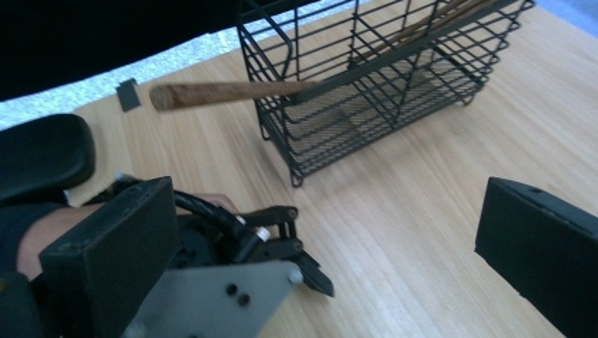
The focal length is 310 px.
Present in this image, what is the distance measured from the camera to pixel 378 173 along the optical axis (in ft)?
0.924

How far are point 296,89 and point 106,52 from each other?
112.2 centimetres

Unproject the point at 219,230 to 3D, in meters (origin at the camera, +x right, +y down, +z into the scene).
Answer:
(-0.040, 0.032, 0.156)

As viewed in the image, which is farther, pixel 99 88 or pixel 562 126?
pixel 99 88

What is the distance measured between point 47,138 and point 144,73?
1.176 m

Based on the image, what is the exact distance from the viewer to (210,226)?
0.509 feet

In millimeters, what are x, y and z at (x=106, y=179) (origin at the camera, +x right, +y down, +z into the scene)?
(-187, 11, 296)

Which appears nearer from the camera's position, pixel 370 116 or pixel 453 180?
pixel 453 180

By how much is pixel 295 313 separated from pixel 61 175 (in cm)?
24.3

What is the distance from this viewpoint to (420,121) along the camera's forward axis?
312 millimetres

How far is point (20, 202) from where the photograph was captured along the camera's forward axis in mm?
271

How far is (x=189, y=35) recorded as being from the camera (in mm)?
1109

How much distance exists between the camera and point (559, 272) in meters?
0.066

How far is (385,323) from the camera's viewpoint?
216 millimetres

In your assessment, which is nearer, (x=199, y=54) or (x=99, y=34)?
(x=99, y=34)

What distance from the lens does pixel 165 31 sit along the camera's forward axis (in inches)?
41.56
